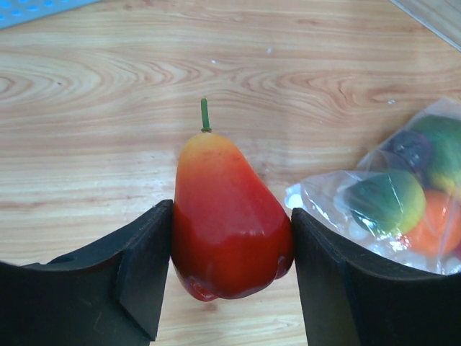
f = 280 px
Is the breadth of the yellow-green fruit near 386,203 smaller than 30 millimetres? (Y/N)
N.
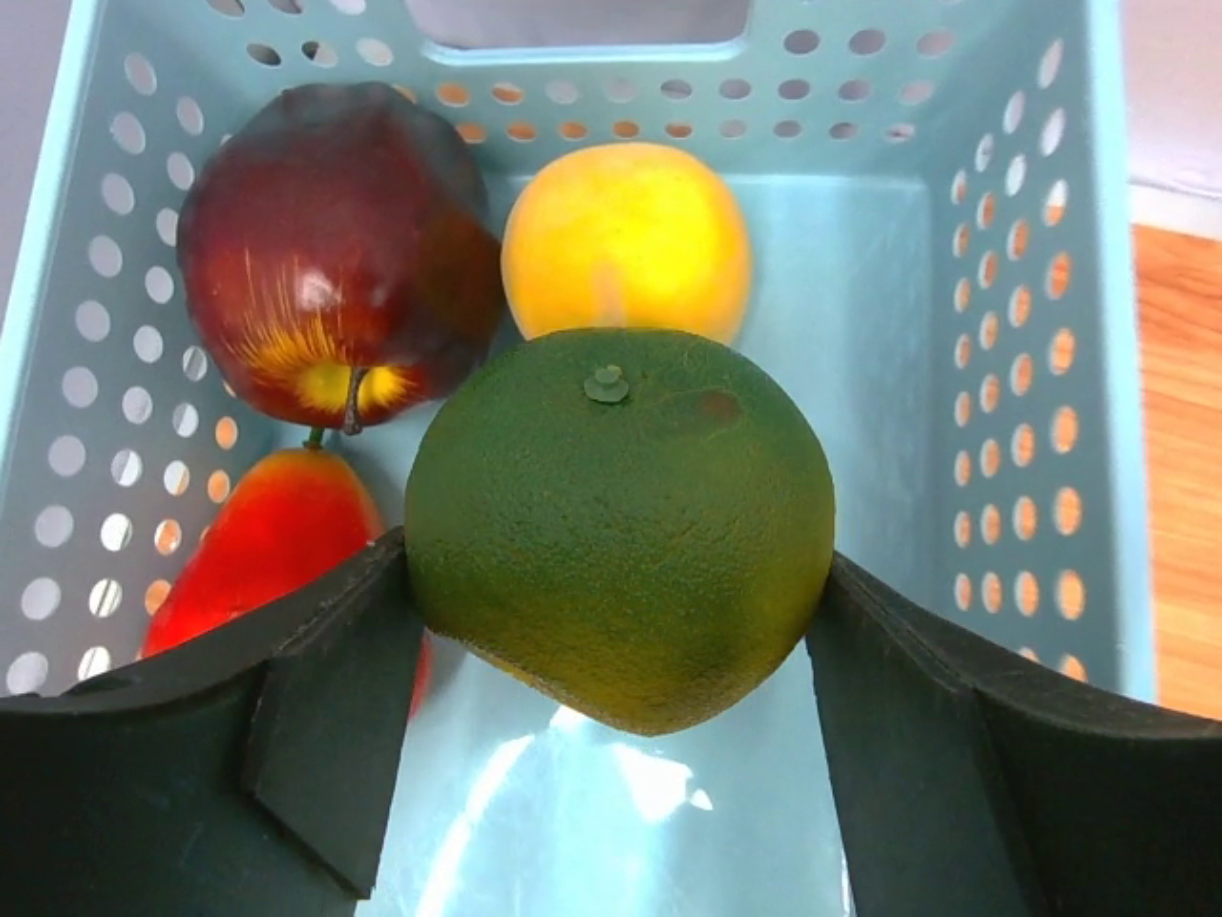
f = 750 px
Is the breadth of the green fruit near 621,526 smaller than 200 millimetres? (Y/N)
Y.
